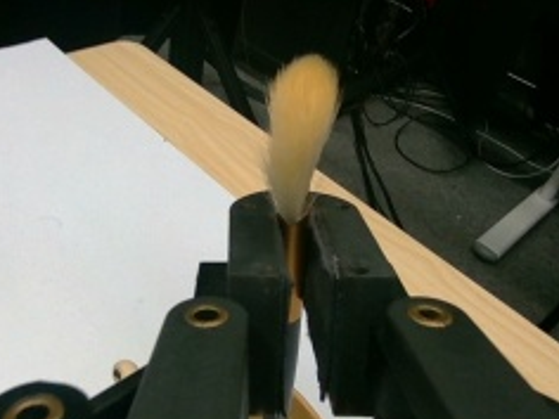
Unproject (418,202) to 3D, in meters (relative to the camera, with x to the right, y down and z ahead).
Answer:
(0.384, -0.020, 1.468)

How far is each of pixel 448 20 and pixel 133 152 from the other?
1.611 meters

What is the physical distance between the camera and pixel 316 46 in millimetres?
1510

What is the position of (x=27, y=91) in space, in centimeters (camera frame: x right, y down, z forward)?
(-21.9, -10.3, 43.1)

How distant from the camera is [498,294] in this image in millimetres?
1258

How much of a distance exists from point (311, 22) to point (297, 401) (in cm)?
140.6

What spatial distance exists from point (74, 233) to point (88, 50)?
28.6 cm

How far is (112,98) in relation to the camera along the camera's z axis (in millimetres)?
448

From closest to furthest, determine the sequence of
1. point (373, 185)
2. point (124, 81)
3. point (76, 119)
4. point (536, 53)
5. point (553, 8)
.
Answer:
point (76, 119), point (124, 81), point (373, 185), point (553, 8), point (536, 53)

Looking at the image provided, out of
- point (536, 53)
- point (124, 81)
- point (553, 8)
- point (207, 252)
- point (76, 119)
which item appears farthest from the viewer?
point (536, 53)

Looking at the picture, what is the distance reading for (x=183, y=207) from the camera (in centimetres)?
36.7

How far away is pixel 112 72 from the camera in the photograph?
1.689 feet

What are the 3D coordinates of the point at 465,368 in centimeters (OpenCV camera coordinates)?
(2.1, 1.8, 5.9)

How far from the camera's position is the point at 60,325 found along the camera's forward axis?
28.1 cm

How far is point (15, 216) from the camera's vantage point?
0.330 meters

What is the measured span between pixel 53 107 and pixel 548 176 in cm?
160.0

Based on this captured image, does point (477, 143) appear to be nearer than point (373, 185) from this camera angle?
No

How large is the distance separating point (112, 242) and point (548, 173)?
1.640 metres

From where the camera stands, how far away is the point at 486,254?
131.8 centimetres

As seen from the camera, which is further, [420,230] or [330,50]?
[330,50]

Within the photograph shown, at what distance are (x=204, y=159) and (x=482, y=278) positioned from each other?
3.397 ft

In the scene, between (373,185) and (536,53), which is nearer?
(373,185)

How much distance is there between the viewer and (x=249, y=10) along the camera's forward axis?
1.452 m
